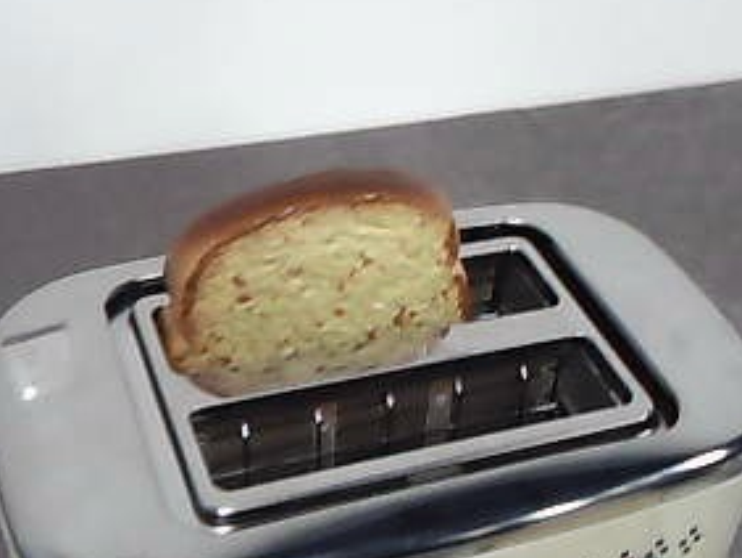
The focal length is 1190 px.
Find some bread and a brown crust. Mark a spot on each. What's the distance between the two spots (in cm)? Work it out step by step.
Bread: at (319, 275), depth ≈ 39.6 cm
Brown crust: at (343, 188), depth ≈ 38.7 cm
Difference in the image plane ≈ 2.9 cm
Depth difference = 39.6 - 38.7 = 0.9 cm
Total distance = √(difference in the image plane² + depth difference²) = √(2.9² + 0.9²) = 3.0 cm
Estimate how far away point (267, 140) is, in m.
0.846
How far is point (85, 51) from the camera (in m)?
0.762
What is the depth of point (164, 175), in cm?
80.7
